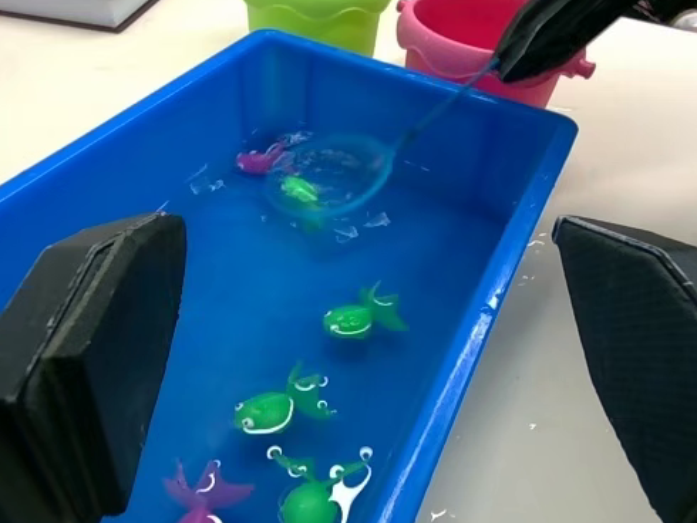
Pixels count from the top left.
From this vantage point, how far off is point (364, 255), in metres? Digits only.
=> 0.289
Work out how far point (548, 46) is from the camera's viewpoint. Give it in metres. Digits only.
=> 0.262
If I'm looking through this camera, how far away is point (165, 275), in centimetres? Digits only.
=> 8.4
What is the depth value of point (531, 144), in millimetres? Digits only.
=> 265
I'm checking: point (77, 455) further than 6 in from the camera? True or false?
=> False
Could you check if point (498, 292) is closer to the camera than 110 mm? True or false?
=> False
